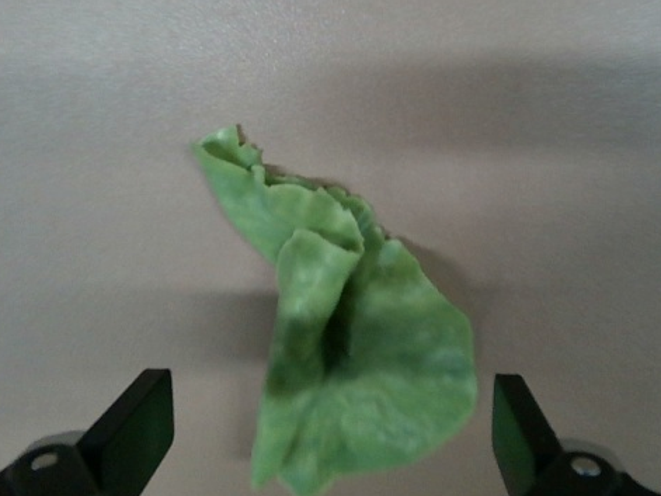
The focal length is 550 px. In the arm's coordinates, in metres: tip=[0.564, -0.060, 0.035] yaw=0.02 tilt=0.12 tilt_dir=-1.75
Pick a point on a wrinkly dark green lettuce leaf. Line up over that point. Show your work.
Wrinkly dark green lettuce leaf: at (344, 336)
Spot straight below the gripper: (340, 354)
Offset right in the image ≈ 0.002 m
Offset up in the image ≈ 0.007 m
Image right, in the arm's axes = (cos(yaw), sin(yaw)) = (cos(0.02), sin(0.02)) = (1.000, 0.020)
Image up, in the arm's axes = (-sin(yaw), cos(yaw)) = (-0.020, 1.000)
Move = offset right · image right + offset up · image up = 0.002 · (1.000, 0.020) + 0.007 · (-0.020, 1.000) = (0.002, 0.007) m
Goal = tip + move = (0.564, -0.060) + (0.002, 0.007) = (0.566, -0.053) m
Length of the move = √(0.002² + 0.007²) = 0.007 m
Lined up before the move (within 0.02 m)? 0.007 < 0.02, so yes
